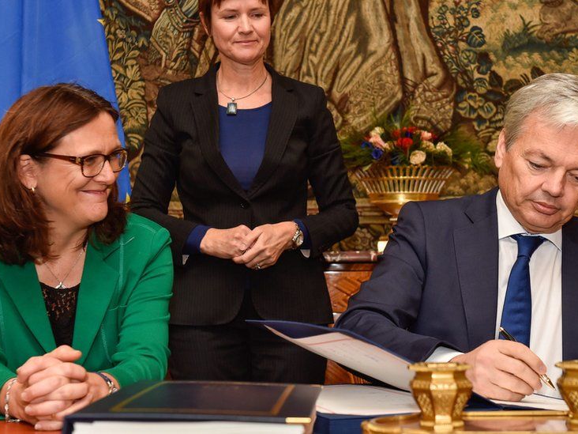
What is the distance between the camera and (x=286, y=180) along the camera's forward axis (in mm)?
2807

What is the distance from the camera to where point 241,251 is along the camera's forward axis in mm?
2620

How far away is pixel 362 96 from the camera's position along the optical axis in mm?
5028

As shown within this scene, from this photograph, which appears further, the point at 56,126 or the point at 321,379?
the point at 321,379

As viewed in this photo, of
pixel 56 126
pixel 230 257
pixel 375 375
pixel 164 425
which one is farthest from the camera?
pixel 230 257

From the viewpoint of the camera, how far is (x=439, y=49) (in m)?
5.04

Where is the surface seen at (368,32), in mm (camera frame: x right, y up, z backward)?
(481, 1114, -5086)

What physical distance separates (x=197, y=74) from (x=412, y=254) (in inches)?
122

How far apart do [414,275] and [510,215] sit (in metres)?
0.33

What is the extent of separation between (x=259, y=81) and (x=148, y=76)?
2.24m

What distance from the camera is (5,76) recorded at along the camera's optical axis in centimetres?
390

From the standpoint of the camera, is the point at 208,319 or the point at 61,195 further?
the point at 208,319

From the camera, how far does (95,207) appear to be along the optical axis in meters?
2.17

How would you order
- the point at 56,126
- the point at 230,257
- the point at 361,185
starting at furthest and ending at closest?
the point at 361,185, the point at 230,257, the point at 56,126

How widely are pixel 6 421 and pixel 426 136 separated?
8.72 ft

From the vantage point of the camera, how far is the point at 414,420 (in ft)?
3.85

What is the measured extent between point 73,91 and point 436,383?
1464mm

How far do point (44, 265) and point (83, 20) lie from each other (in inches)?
81.9

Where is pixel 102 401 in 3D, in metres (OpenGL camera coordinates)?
(-0.24, -0.24, -1.08)

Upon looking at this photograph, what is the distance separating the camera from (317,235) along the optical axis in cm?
277

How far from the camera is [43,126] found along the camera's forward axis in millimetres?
2110

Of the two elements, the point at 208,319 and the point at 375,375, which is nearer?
the point at 375,375

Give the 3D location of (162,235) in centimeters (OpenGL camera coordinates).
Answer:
(-35, -5, -232)
